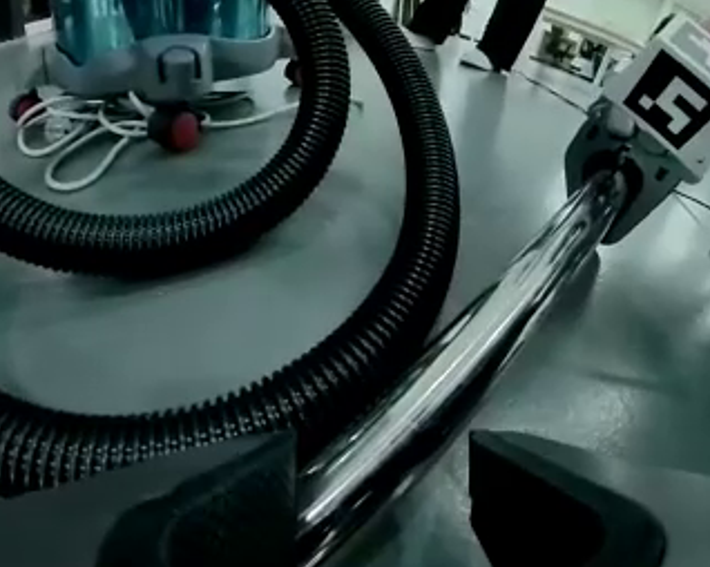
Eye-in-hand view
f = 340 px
Work out how far the spot at pixel (691, 286) is from the camera's viewpoint. 25.7cm.
Find the difference in distance from the camera, the spot at pixel (434, 65) versus the spot at pixel (168, 54). 63.8cm.
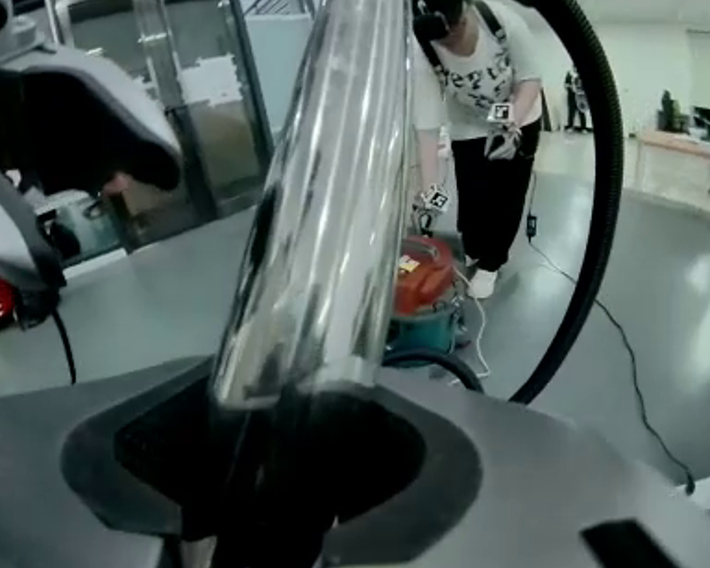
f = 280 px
Work out how far the spot at pixel (145, 47) is from the camera's viewpoint. 136.9cm.
Find the difference in distance from the camera, the spot at pixel (178, 89) versus the spot at pixel (24, 302). 58.3cm.
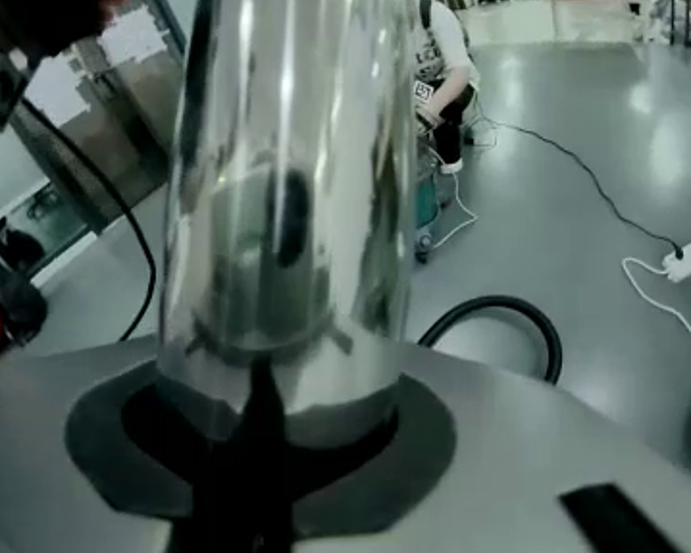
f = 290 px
Work out how far the spot at pixel (66, 62) is from the camera's viewpoint. 116.6cm.
